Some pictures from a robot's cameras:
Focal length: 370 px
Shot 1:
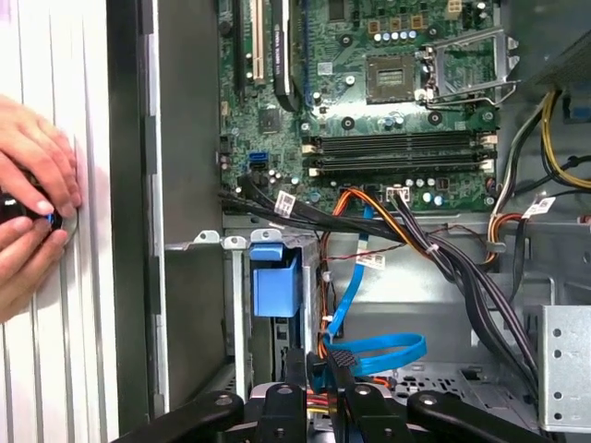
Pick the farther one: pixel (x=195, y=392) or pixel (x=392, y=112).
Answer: pixel (x=392, y=112)
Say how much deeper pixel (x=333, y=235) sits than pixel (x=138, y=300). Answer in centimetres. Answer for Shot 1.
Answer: around 15.2 cm
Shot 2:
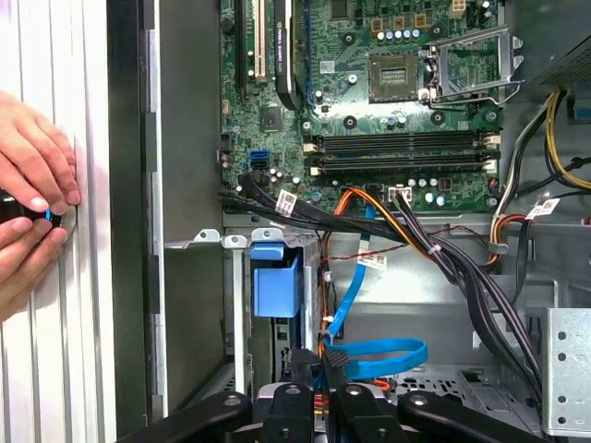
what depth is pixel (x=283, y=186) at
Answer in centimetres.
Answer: around 33.6 cm
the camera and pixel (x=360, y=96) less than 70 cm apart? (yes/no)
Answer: yes
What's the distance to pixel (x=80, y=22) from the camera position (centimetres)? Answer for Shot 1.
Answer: around 39.4 cm
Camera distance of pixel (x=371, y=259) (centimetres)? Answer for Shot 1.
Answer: around 28.5 cm
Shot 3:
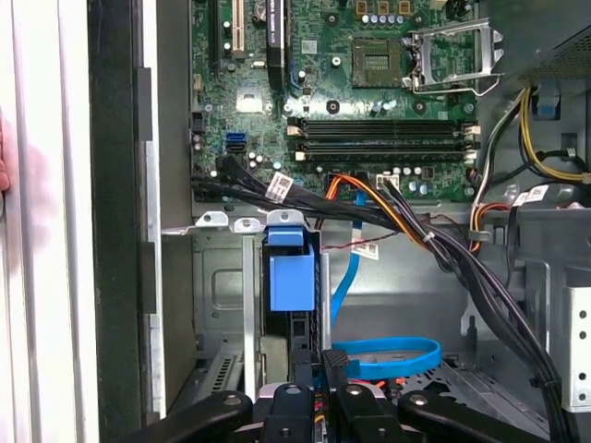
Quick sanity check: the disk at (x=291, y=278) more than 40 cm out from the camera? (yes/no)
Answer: no
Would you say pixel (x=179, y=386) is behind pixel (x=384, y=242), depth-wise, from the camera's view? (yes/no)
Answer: no
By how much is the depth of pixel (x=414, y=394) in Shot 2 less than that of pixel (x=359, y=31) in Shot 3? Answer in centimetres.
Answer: 19.9 cm
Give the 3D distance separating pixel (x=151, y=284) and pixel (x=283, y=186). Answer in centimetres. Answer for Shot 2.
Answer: around 17.0 cm
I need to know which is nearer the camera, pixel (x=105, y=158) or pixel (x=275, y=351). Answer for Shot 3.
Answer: pixel (x=105, y=158)
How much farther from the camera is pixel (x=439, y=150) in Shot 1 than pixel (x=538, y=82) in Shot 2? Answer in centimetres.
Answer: 4.3 cm
